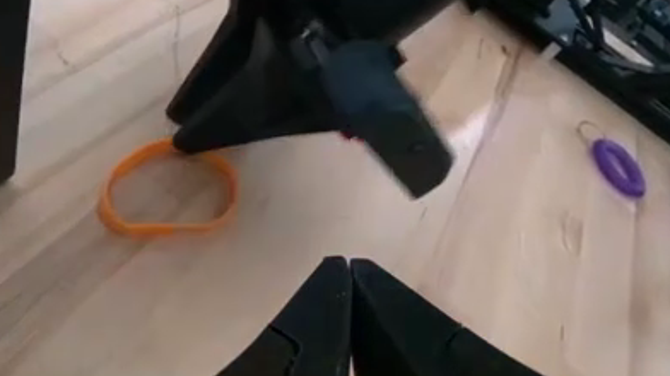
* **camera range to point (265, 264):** 0.247 meters
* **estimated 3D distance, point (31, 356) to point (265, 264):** 0.101 meters
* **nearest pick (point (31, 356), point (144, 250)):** point (31, 356)
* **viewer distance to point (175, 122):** 0.263 meters
